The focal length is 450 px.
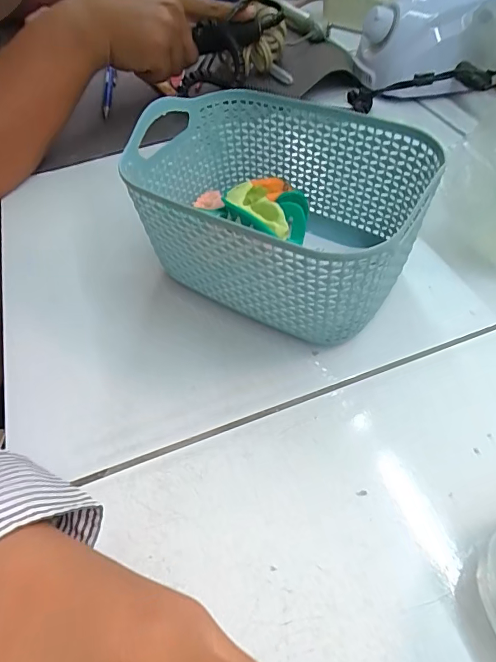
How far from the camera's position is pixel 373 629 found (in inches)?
7.07

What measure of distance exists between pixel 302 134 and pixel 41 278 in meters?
0.208

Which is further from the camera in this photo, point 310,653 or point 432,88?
point 432,88

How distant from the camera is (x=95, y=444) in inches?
9.46

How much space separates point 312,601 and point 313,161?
9.95 inches

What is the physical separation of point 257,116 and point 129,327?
16.4cm

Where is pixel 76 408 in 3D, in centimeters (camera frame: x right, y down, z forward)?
(-9.8, 4.4, 25.7)

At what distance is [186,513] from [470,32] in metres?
0.444

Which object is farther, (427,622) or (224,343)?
(224,343)

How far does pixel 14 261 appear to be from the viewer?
33.1cm

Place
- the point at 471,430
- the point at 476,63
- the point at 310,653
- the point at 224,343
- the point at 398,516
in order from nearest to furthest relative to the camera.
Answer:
the point at 310,653
the point at 398,516
the point at 471,430
the point at 224,343
the point at 476,63

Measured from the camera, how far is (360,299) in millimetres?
226

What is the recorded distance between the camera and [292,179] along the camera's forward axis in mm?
319

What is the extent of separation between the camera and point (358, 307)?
9.11 inches

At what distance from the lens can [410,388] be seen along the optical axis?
0.245m

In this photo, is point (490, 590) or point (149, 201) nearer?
point (490, 590)

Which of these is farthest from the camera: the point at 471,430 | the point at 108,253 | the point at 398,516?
the point at 108,253

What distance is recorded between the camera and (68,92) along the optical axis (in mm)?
377

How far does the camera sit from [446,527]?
20.1 centimetres

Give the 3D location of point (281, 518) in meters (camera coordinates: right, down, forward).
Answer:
(0.016, 0.087, 0.207)

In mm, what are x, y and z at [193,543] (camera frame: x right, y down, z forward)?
(-25, 98, 206)

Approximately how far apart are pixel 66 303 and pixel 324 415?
19.5 centimetres
